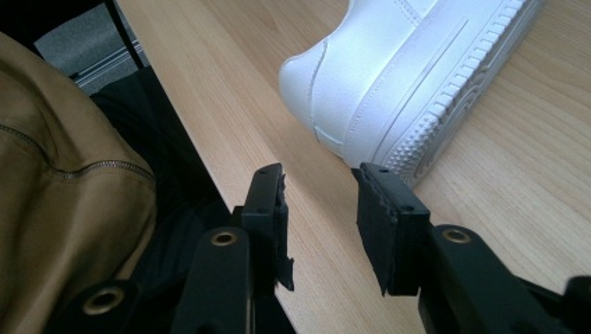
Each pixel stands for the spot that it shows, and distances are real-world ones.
(1) For the log: distance between the spot at pixel <174, 221> and the spot at pixel <276, 121>? Tell me briefly.
Solution: Approximately 6.3 inches.
(2) How far off is the spot at pixel <73, 85> from whoever took this picture? Tell me briefly.
Solution: The spot at pixel <73, 85> sits about 13.2 inches away.
(3) In the actual world, the spot at pixel <466, 139> is how far from the spot at pixel <365, 77>? Tell me briefly.
Solution: That's roughly 4.0 inches.
(4) Looking at this photo, is the spot at pixel <365, 77> or the spot at pixel <453, 138> farther from where the picture was taken? Tell me briefly.
Solution: The spot at pixel <453, 138> is more distant.
